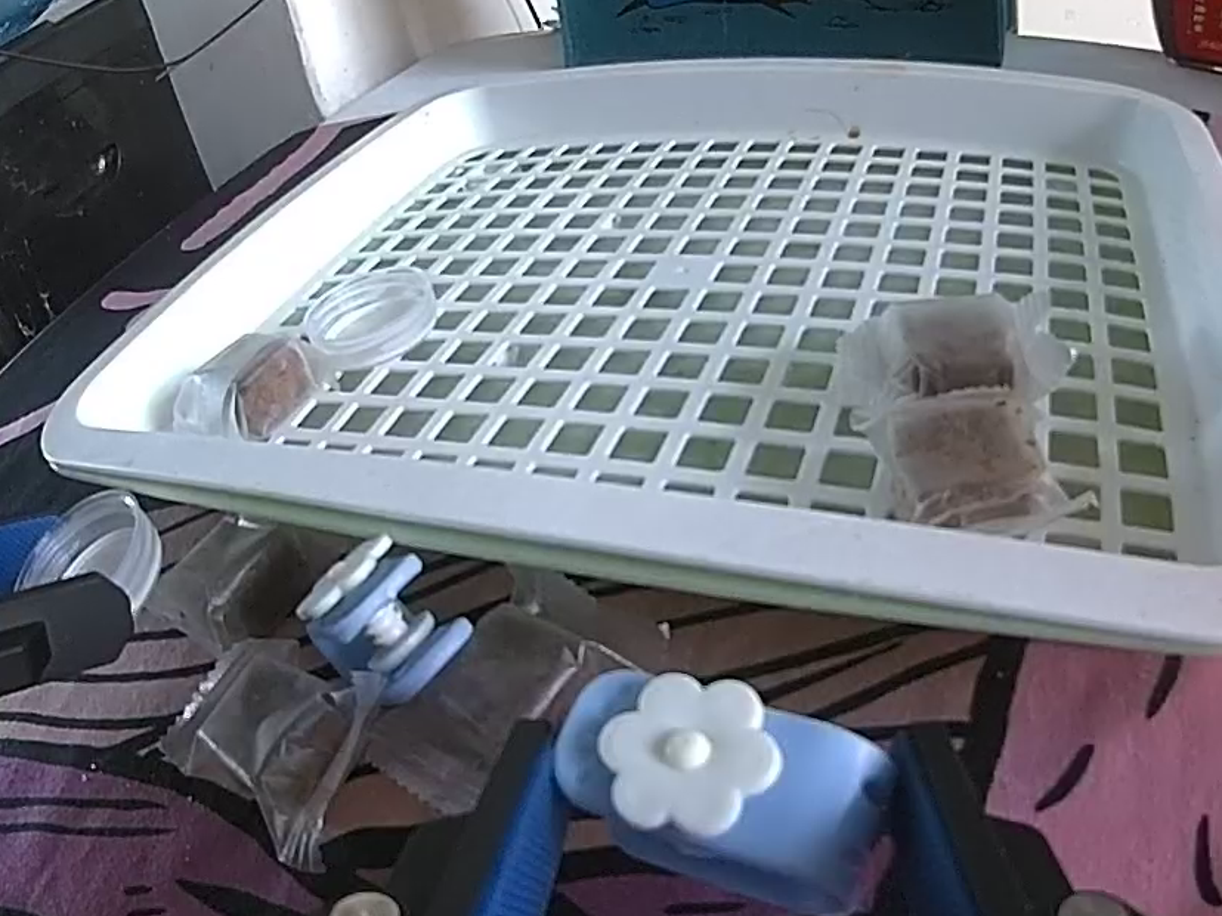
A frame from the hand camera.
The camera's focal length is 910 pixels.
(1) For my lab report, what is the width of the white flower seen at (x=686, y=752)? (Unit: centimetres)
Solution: 2.2 centimetres
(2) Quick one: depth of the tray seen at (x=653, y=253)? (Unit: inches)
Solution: 10.5 inches
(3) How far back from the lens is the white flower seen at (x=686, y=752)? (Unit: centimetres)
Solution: 10.6 centimetres
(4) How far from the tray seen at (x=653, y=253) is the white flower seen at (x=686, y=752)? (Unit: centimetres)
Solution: 19.4 centimetres
